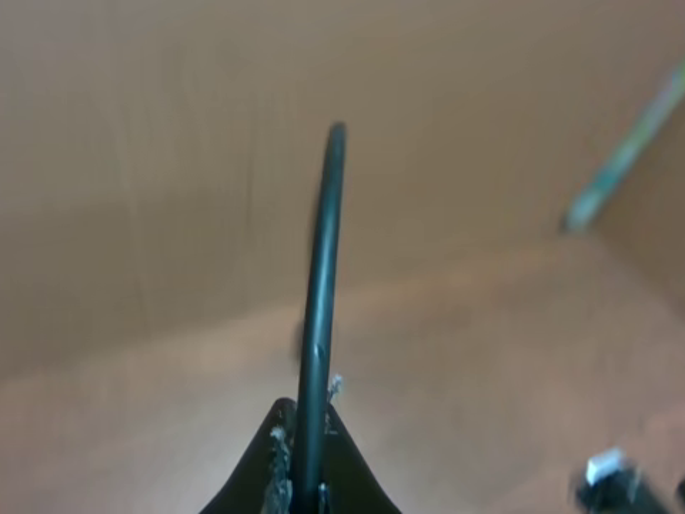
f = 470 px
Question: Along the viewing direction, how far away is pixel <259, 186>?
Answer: ~0.563 m

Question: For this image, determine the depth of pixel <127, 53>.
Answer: ~0.386 m

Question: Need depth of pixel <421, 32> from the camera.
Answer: ~0.507 m

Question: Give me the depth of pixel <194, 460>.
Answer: ~0.561 m

